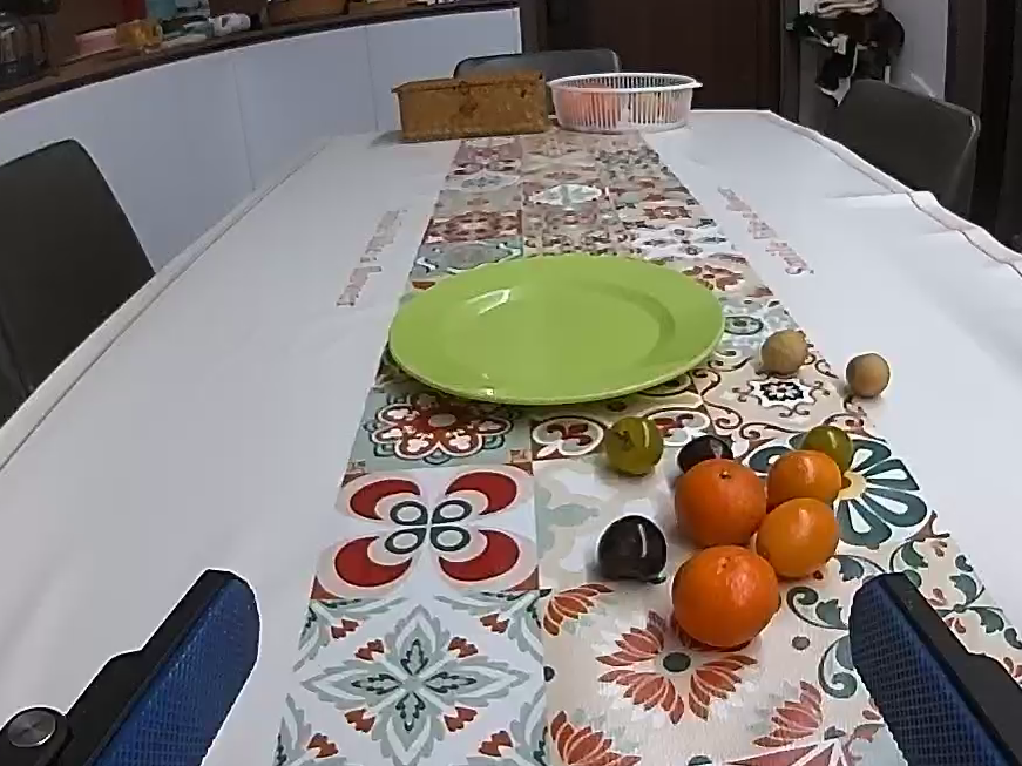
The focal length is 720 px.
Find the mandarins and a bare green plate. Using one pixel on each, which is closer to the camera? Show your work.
Mandarins: pixel (724, 597), depth: about 24.5 cm
Bare green plate: pixel (557, 327), depth: about 49.5 cm
Depths: 24.5 < 49.5
Closer to the camera: mandarins
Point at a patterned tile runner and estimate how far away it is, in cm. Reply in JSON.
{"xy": [446, 691], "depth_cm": 24.7}
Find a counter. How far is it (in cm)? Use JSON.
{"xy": [153, 58], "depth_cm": 143.9}
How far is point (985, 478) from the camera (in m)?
0.329
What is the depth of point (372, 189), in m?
0.918
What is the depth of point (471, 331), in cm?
49.7
